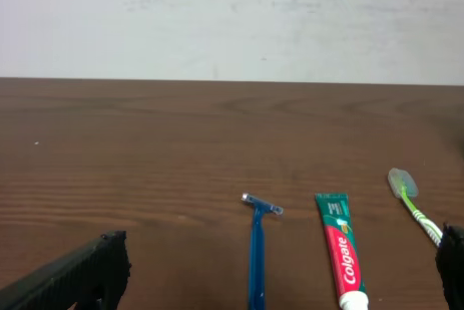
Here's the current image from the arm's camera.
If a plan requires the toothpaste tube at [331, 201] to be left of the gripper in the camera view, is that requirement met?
No.
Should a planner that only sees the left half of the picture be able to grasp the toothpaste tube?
No.
